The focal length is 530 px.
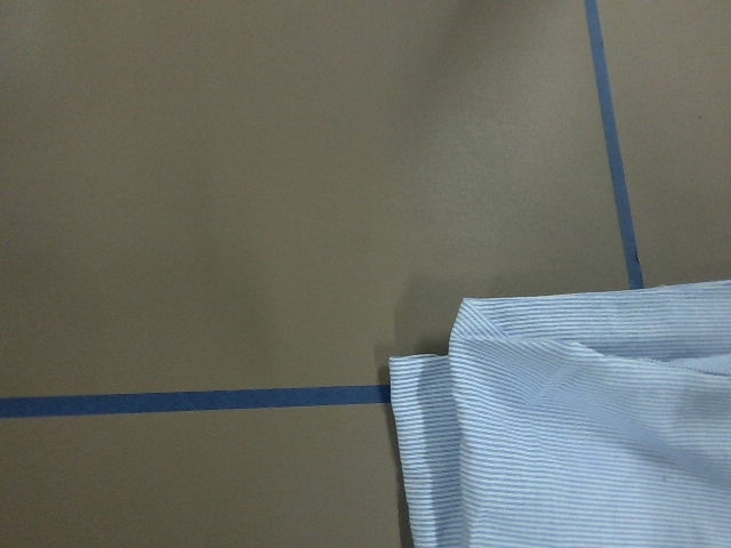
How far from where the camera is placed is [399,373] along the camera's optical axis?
28.2 centimetres

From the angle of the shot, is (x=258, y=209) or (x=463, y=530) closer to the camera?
(x=463, y=530)

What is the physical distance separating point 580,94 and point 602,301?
0.147 m

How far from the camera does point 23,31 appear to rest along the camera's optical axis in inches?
11.97

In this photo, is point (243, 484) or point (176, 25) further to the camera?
point (176, 25)

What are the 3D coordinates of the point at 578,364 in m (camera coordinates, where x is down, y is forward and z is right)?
(0.048, 0.294, 0.118)

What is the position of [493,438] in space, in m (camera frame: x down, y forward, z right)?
(0.086, 0.284, 0.068)

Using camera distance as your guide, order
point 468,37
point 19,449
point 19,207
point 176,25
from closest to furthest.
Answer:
point 19,449
point 19,207
point 176,25
point 468,37

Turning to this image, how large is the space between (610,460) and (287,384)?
18.4 cm

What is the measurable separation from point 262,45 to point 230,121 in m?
0.056

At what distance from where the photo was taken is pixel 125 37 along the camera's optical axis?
12.35 inches

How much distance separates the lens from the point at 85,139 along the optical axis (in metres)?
0.296

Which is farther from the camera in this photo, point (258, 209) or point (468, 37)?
point (468, 37)

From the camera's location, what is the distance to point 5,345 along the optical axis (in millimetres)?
267

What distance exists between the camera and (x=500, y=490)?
0.277 meters

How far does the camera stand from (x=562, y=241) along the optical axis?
335 millimetres

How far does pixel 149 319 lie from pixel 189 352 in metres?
0.028

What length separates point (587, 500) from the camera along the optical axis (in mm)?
287

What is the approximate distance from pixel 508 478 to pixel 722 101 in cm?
31.6

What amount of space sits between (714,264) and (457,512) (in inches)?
9.38

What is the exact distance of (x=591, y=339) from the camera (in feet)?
1.010

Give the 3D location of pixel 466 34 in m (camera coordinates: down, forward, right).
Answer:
(-0.163, 0.356, 0.067)

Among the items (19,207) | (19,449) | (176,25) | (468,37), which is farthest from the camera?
(468,37)
